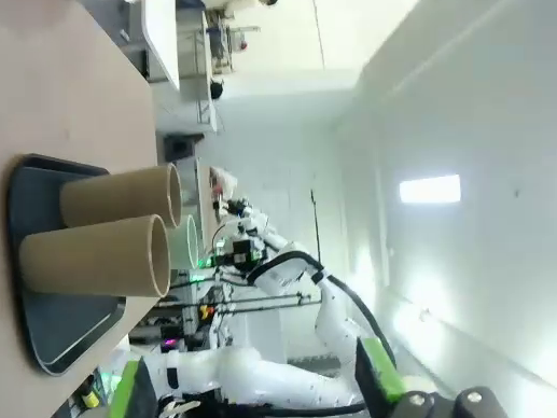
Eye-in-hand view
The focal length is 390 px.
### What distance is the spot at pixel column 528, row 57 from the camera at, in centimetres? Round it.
Approx. 173 cm

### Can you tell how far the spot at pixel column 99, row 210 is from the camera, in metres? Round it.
Approx. 0.47 m

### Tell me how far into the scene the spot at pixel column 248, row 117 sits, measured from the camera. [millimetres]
Approx. 4487 mm

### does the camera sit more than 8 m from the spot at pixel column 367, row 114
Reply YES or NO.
NO

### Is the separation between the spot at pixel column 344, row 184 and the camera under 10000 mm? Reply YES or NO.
YES

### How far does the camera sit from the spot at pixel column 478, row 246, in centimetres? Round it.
Approx. 237 cm

